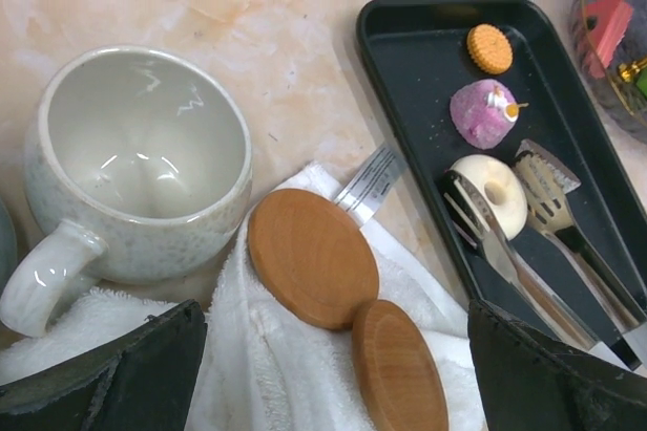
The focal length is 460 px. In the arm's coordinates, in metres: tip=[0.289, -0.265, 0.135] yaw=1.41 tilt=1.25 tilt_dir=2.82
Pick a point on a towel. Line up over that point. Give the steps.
Towel: pixel (272, 399)
Spot straight below the gripper: (280, 336)
Error right in the image ≈ -0.006 m
Error up in the image ≈ -0.026 m
Image right, in the arm's axes = (cos(yaw), sin(yaw)) = (cos(1.41), sin(1.41)) = (0.160, 0.987)
Image up, in the arm's axes = (-sin(yaw), cos(yaw)) = (-0.987, 0.160)
Move = error right × image right + error up × image up = -0.006 × (0.160, 0.987) + (-0.026) × (-0.987, 0.160) = (0.025, -0.010) m
Goal = tip + move = (0.289, -0.265) + (0.025, -0.010) = (0.314, -0.275) m
Length of the move = √(0.025² + (-0.010)²) = 0.027 m
Lined up before moving (within 0.02 m)? 0.027 ≥ 0.02, so no
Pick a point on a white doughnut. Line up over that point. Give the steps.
White doughnut: pixel (514, 206)
Spot straight below the gripper: (280, 336)
Error right in the image ≈ 0.183 m
Error up in the image ≈ 0.111 m
Image right, in the arm's axes = (cos(yaw), sin(yaw)) = (cos(1.41), sin(1.41)) = (0.160, 0.987)
Image up, in the arm's axes = (-sin(yaw), cos(yaw)) = (-0.987, 0.160)
Move = error right × image right + error up × image up = 0.183 × (0.160, 0.987) + 0.111 × (-0.987, 0.160) = (-0.080, 0.198) m
Goal = tip + move = (0.289, -0.265) + (-0.080, 0.198) = (0.209, -0.067) m
Length of the move = √((-0.080)² + 0.198²) = 0.214 m
Lined up before moving (within 0.02 m)? 0.214 ≥ 0.02, so no
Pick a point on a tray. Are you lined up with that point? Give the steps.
Tray: pixel (570, 115)
Spot straight below the gripper: (280, 336)
Error right in the image ≈ 0.306 m
Error up in the image ≈ 0.245 m
Image right, in the arm's axes = (cos(yaw), sin(yaw)) = (cos(1.41), sin(1.41)) = (0.160, 0.987)
Image up, in the arm's axes = (-sin(yaw), cos(yaw)) = (-0.987, 0.160)
Move = error right × image right + error up × image up = 0.306 × (0.160, 0.987) + 0.245 × (-0.987, 0.160) = (-0.193, 0.341) m
Goal = tip + move = (0.289, -0.265) + (-0.193, 0.341) = (0.096, 0.076) m
Length of the move = √((-0.193)² + 0.341²) = 0.392 m
Lined up (within 0.02 m)? 0.392 ≥ 0.02, so no
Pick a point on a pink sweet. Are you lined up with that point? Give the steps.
Pink sweet: pixel (480, 113)
Spot straight below the gripper: (280, 336)
Error right in the image ≈ 0.169 m
Error up in the image ≈ 0.193 m
Image right, in the arm's axes = (cos(yaw), sin(yaw)) = (cos(1.41), sin(1.41)) = (0.160, 0.987)
Image up, in the arm's axes = (-sin(yaw), cos(yaw)) = (-0.987, 0.160)
Move = error right × image right + error up × image up = 0.169 × (0.160, 0.987) + 0.193 × (-0.987, 0.160) = (-0.163, 0.198) m
Goal = tip + move = (0.289, -0.265) + (-0.163, 0.198) = (0.126, -0.067) m
Length of the move = √((-0.163)² + 0.198²) = 0.256 m
Lined up (within 0.02 m)? 0.256 ≥ 0.02, so no
